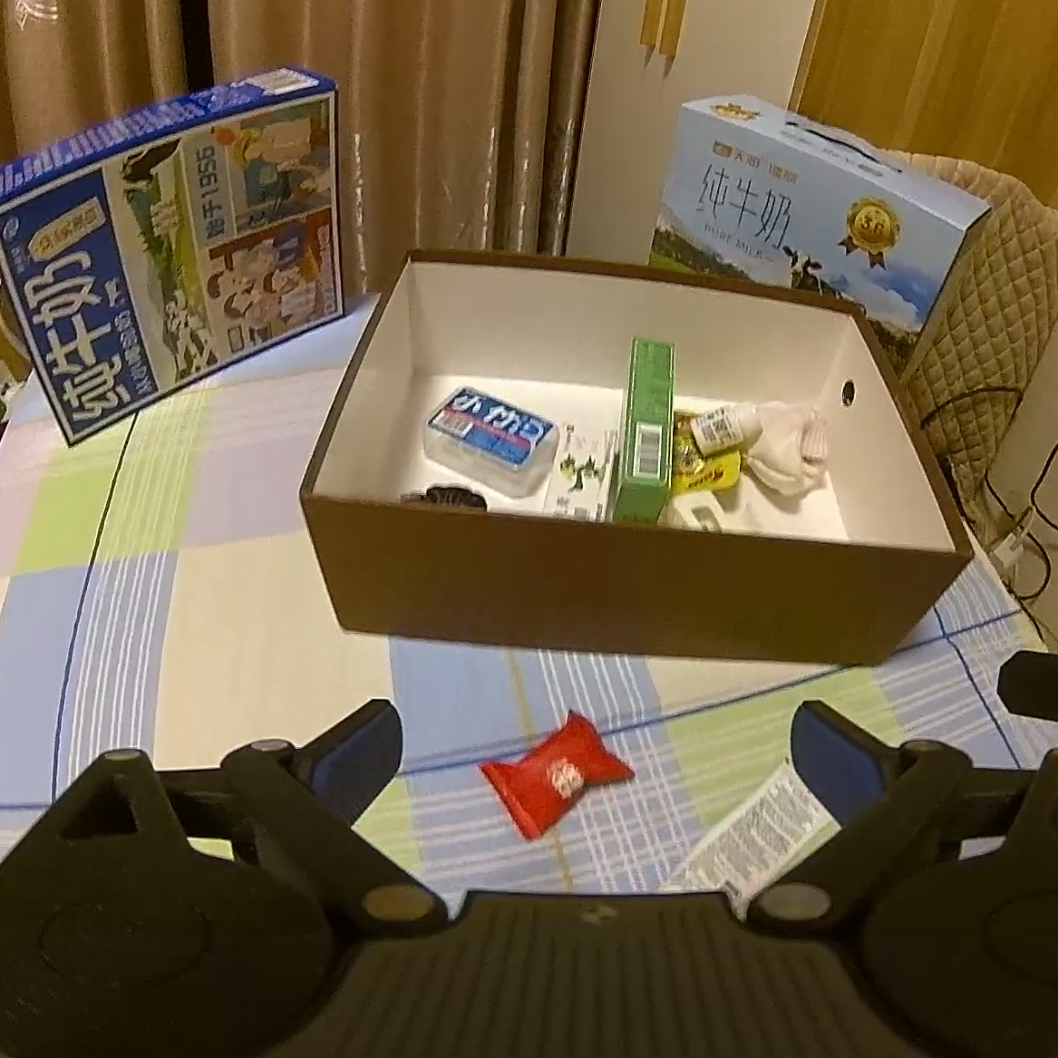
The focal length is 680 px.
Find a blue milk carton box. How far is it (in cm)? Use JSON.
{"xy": [169, 242], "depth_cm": 38.2}
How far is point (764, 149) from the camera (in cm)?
48.3
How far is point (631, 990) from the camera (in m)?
0.05
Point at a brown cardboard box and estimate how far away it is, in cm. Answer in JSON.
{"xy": [541, 332], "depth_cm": 49.1}
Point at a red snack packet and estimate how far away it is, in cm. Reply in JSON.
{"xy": [541, 786], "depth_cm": 32.3}
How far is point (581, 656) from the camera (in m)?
0.39
